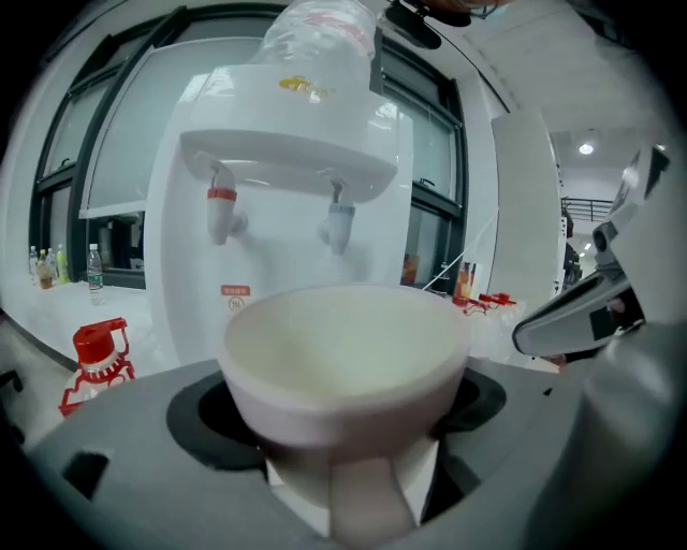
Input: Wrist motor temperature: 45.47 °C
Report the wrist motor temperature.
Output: 45.47 °C
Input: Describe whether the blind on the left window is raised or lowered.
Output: The blind is lowered over most of the window.
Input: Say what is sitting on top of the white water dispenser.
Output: a clear water bottle
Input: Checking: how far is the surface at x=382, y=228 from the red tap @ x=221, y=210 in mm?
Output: 166mm
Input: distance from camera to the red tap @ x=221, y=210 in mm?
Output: 106mm
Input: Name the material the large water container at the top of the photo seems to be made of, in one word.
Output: plastic
